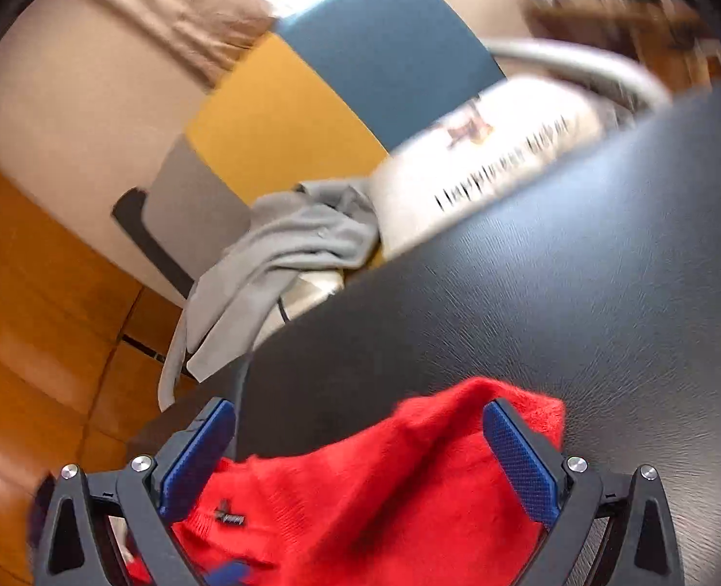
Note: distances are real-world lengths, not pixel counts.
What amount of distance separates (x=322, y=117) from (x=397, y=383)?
0.63m

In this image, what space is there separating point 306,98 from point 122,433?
4.242 ft

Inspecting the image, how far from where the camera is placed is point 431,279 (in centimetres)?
22.9

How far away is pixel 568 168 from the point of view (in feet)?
0.63

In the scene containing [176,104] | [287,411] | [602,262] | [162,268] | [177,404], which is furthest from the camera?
[162,268]

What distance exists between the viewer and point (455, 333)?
0.624 feet

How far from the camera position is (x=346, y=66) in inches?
20.95

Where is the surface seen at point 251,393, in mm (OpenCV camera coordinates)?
(-124, 113, 309)

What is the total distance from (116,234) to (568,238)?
1.57 meters

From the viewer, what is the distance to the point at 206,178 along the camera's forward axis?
2.311 feet

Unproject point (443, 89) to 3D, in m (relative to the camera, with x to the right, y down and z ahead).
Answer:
(0.189, -0.470, 0.552)

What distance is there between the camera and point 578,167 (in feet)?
0.60

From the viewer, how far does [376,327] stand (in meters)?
0.24

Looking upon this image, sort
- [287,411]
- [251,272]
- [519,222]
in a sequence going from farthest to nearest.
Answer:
[251,272] → [287,411] → [519,222]

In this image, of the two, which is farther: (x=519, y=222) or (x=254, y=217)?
(x=254, y=217)

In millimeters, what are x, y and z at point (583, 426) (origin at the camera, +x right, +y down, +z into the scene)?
(113, 65, 107)

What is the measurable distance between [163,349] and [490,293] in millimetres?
1392

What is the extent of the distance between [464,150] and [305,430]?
45.0 centimetres

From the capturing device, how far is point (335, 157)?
0.67 meters

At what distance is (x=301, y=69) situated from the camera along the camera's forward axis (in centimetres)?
53.6

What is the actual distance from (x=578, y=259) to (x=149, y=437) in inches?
31.84

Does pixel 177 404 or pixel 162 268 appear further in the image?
pixel 162 268

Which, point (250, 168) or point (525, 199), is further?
point (250, 168)
